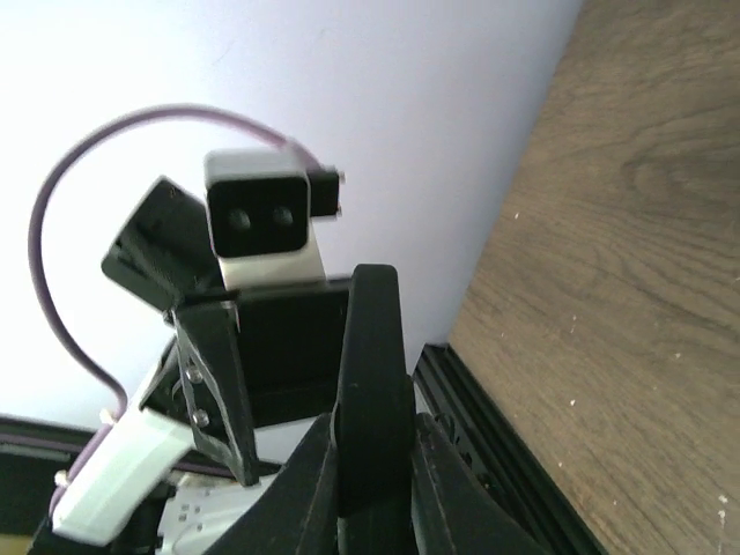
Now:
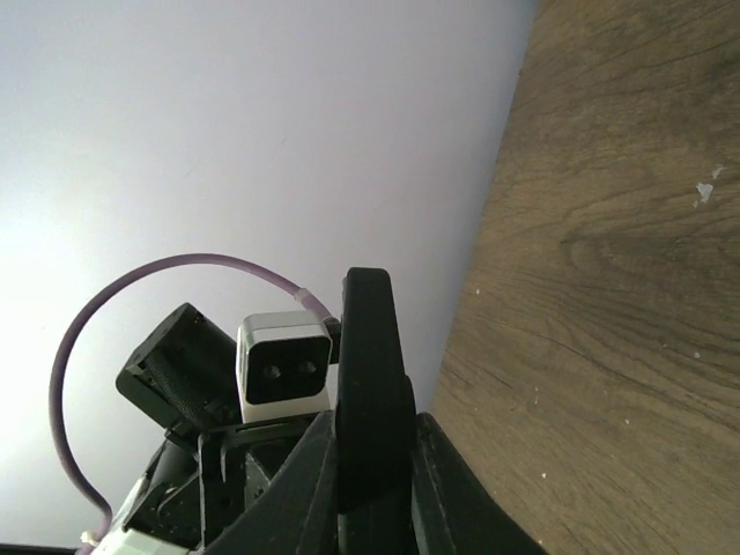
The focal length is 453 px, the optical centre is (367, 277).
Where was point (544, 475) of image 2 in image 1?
[572, 403]
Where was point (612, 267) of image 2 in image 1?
[684, 193]
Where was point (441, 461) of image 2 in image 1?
on the gripper
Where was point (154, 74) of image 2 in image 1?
out of view
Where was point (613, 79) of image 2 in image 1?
out of view
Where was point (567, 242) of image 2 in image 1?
[631, 164]
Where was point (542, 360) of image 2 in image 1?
[585, 288]
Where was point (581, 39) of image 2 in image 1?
out of view
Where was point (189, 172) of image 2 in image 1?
[218, 61]
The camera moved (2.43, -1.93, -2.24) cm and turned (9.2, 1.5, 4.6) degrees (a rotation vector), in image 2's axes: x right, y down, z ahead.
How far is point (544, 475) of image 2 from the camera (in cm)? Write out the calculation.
In image 1: (572, 403)
Lens distortion: small
Corrected for the turn = (572, 403) rotated by (-9.2, -1.5, -4.6) degrees = (582, 466)
Disparity in x = 582 - 544 = 38 px
Pixels from centre = 582 - 367 = 215 px
Depth = (focal length * move right - pixels from centre * move ahead) / disparity = (453 * 2.43 - 215 * (-2.24)) / 38 = (1100.79 - (-481.6)) / 38 = 1582.39 / 38 = 41.6 cm
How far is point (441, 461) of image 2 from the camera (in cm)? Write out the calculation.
In image 1: it moves with the camera, so can't triangulate
Depth ≈ 7.0 cm
